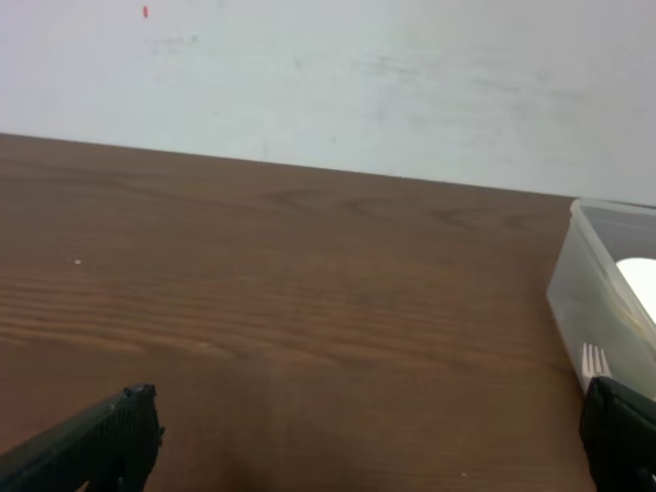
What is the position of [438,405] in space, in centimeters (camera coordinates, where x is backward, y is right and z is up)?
(-29.9, 7.6, -10.9)

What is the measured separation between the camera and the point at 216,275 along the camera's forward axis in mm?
396

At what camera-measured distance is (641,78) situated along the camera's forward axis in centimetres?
52.7

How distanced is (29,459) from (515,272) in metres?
0.448

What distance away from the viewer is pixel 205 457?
25.6cm

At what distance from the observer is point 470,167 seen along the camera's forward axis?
59.9cm

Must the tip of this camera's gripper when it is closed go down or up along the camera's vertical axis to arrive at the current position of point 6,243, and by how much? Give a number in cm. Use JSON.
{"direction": "up", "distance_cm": 3.6}

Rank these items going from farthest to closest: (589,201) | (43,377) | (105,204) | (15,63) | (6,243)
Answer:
(15,63)
(105,204)
(6,243)
(589,201)
(43,377)

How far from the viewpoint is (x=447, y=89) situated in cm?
54.3

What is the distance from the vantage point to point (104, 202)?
0.478 metres

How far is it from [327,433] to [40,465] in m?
0.228

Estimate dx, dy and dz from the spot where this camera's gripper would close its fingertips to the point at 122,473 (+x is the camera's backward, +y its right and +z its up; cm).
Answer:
(0.9, -4.5, -0.9)

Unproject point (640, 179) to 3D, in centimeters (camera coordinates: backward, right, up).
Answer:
(-60.2, 45.0, 9.6)

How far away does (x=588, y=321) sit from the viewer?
12.40 inches

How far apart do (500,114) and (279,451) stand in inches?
19.10

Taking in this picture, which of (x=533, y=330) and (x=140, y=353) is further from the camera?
(x=533, y=330)

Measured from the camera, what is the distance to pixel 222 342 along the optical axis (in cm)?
33.0

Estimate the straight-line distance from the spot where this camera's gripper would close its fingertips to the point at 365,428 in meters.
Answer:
0.203

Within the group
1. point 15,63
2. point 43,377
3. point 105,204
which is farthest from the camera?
point 15,63

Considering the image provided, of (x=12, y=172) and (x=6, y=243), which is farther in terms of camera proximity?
(x=12, y=172)

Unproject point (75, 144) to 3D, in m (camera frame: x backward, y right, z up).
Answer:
(-0.591, -0.322, 0.131)

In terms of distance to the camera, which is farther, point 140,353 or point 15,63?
point 15,63

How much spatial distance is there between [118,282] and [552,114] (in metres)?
0.536

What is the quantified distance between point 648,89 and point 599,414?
619 mm

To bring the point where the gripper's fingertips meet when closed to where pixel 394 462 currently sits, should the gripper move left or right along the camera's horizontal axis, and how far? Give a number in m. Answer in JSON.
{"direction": "right", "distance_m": 0.034}

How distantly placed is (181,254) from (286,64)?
10.52 inches

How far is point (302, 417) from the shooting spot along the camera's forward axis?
0.283m
